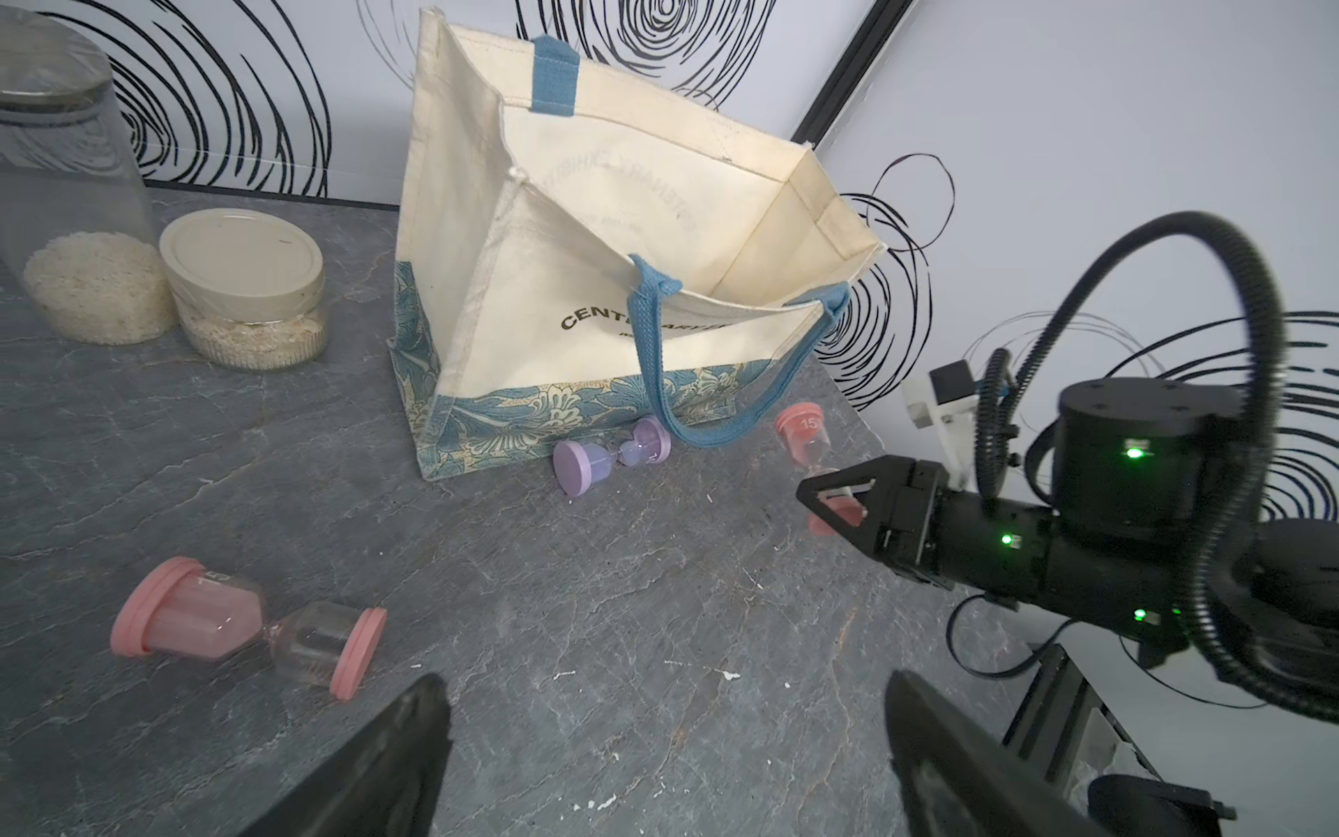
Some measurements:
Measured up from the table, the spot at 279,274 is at 7 centimeters.
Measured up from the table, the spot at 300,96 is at 6 centimeters.
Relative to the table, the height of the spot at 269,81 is 7 centimeters.
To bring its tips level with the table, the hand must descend 25 centimeters.
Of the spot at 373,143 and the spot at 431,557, the spot at 373,143 is higher.
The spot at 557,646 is 0 centimeters above the table.
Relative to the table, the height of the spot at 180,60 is 7 centimeters.
